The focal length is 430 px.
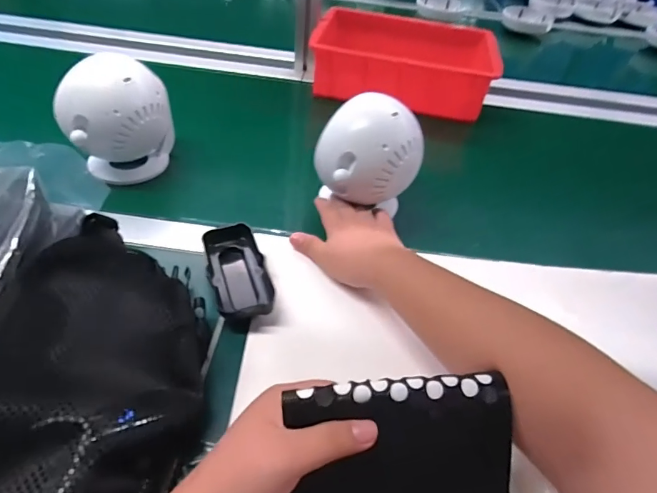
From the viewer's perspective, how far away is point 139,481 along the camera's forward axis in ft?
0.886

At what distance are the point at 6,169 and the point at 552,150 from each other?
0.881m

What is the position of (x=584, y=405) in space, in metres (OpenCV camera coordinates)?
(0.133, 0.083, 0.229)

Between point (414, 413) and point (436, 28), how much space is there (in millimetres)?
710

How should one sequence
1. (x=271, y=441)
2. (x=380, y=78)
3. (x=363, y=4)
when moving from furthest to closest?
(x=363, y=4) > (x=380, y=78) > (x=271, y=441)

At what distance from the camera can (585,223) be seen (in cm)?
80.4

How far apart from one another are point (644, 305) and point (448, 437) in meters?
0.288

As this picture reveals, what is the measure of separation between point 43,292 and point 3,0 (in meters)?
1.691

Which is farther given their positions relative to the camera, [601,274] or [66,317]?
[601,274]

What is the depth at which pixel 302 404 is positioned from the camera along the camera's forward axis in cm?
24.6

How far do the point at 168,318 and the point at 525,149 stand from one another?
2.722 feet

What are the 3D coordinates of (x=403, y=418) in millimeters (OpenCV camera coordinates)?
(52, 119, 301)

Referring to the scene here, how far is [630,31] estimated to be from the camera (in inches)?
41.26

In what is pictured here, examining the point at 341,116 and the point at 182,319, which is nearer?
the point at 182,319

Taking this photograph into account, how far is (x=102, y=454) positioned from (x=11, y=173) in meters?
0.232

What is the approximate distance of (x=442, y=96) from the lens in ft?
2.232

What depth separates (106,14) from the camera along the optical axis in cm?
111.0

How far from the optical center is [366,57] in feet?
2.182

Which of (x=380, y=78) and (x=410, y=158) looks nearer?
(x=410, y=158)

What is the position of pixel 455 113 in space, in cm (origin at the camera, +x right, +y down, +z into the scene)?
(19.9, -21.0, 68.9)

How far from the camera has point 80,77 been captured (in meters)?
0.432

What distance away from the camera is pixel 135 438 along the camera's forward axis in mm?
275

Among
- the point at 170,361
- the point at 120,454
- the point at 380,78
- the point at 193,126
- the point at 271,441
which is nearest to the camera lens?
the point at 271,441
